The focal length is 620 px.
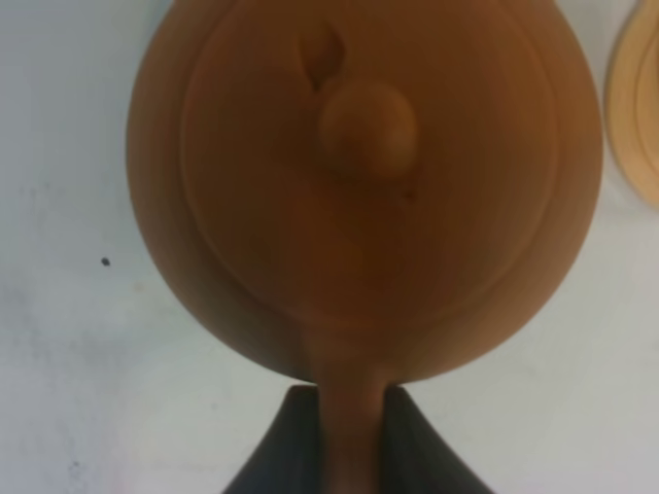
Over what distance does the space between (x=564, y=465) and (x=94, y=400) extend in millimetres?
160

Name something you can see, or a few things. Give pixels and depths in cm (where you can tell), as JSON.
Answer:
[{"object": "teapot", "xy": [359, 175]}, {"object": "orange saucer", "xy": [639, 94], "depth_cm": 17.8}]

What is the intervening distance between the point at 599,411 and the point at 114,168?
17.5 centimetres

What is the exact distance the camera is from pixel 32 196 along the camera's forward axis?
184mm

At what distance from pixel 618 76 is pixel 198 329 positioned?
0.144 m

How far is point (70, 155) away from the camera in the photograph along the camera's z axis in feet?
0.593

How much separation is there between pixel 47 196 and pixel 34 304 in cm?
3.5

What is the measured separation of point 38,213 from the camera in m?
0.185

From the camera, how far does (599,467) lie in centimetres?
21.9

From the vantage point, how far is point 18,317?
19.4 centimetres

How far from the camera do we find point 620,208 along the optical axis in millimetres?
195

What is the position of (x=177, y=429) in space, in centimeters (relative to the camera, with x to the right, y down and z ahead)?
(-4.9, 6.1, 20.7)

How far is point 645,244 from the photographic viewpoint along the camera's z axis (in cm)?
19.8

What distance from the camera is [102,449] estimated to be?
0.682 feet

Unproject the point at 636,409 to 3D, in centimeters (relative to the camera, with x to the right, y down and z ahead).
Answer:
(10.4, 5.6, 21.4)
